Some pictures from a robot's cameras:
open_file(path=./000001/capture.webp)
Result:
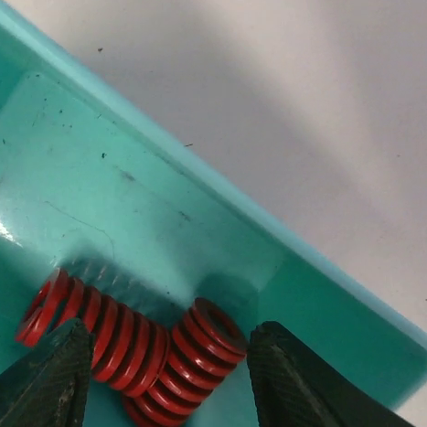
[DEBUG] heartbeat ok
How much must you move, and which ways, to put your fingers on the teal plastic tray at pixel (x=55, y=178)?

4.2 centimeters left, 2.5 centimeters up, 5.6 centimeters forward

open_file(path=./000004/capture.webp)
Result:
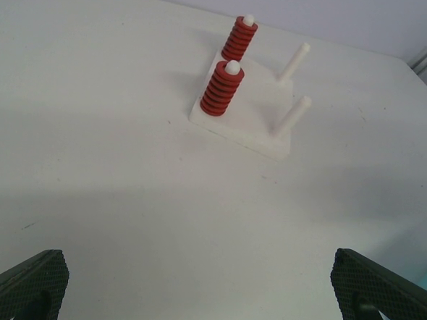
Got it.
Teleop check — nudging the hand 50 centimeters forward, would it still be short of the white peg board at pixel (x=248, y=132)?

no

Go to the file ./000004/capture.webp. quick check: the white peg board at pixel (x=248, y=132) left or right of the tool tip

right

